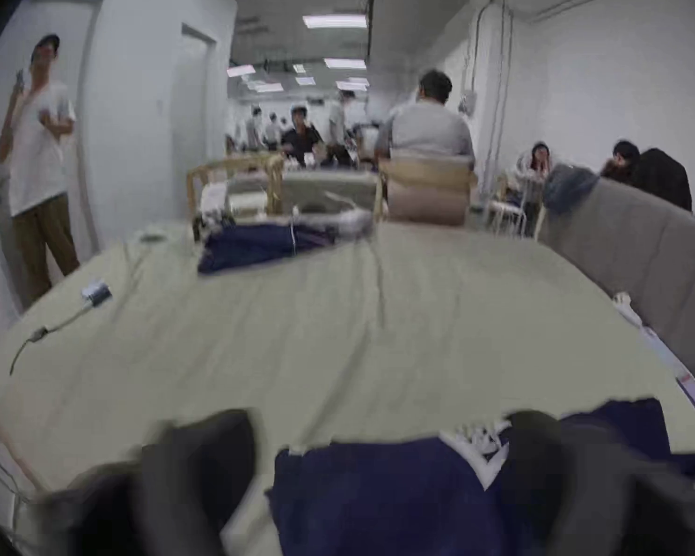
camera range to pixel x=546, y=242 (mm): 997
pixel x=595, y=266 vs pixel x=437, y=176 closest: pixel x=595, y=266
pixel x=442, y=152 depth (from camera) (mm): 1184
